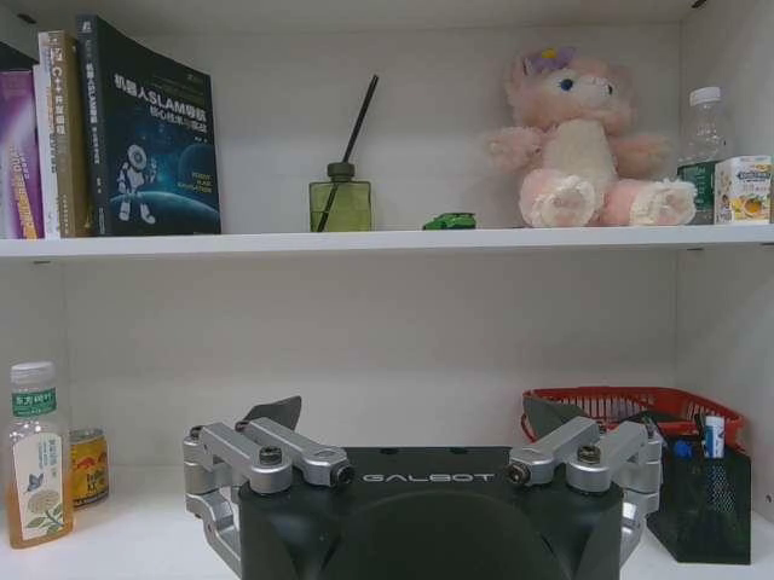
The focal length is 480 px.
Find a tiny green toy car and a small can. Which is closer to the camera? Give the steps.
Tiny green toy car: pixel (450, 222), depth ≈ 52.6 cm
Small can: pixel (86, 468), depth ≈ 61.0 cm
Comparison: 52.6 < 61.0
Closer: tiny green toy car
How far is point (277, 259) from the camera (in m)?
0.73
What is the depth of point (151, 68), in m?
0.61
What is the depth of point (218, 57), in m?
0.71
